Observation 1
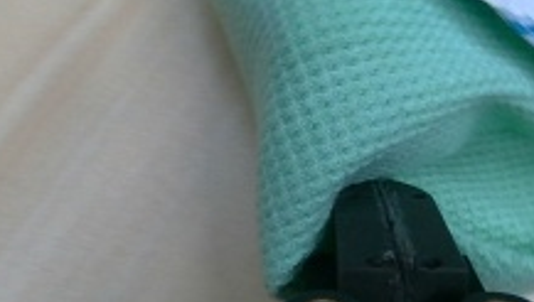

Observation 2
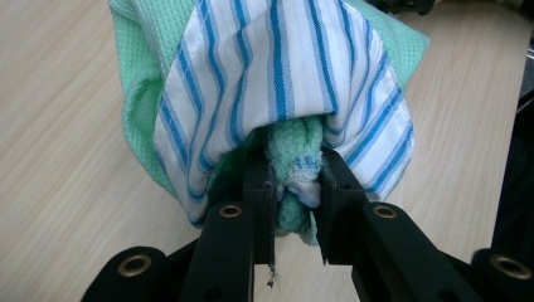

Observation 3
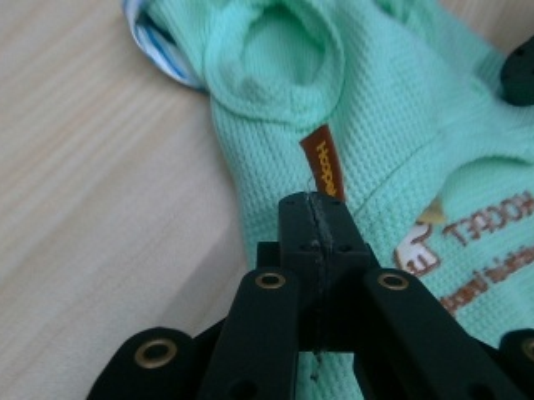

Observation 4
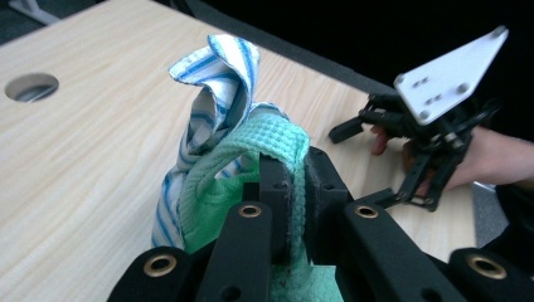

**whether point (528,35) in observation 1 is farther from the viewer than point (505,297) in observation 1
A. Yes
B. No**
A

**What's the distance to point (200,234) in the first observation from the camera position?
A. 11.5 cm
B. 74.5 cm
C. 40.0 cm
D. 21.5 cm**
A

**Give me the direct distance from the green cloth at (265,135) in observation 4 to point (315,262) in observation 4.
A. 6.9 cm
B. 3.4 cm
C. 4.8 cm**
C

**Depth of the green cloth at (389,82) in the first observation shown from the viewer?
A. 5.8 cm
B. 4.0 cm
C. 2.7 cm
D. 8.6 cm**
D

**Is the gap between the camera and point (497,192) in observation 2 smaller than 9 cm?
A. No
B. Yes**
A

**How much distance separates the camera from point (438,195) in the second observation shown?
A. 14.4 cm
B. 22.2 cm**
B

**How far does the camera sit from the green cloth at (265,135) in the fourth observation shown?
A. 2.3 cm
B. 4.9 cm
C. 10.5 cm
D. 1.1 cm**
C

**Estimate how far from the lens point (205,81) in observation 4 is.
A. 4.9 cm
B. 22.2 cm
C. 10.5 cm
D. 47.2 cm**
C

